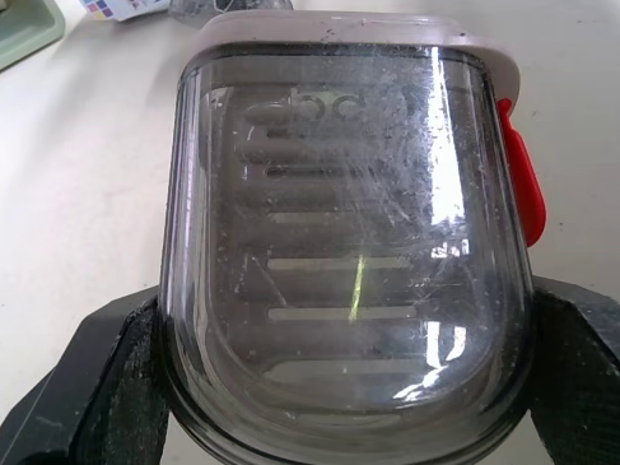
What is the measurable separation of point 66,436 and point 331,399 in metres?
0.036

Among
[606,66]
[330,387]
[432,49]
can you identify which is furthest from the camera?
[606,66]

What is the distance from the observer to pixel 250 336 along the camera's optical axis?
7.6 cm

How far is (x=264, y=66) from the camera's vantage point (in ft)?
0.318

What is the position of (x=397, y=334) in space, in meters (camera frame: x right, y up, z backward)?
(0.014, -0.016, -0.077)

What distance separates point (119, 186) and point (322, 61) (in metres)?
0.180

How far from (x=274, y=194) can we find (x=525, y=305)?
46mm

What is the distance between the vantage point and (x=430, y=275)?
81 millimetres

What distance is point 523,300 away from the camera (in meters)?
0.084

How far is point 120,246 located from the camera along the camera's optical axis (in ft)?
0.716

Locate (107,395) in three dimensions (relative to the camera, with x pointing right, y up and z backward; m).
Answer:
(-0.026, -0.021, -0.063)

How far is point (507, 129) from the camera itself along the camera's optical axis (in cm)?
10.5

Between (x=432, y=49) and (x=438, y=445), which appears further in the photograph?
(x=432, y=49)

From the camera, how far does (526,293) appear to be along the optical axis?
85 mm

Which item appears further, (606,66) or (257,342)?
(606,66)

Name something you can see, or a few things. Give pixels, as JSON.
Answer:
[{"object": "case", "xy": [349, 280]}]

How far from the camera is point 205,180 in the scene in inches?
3.49
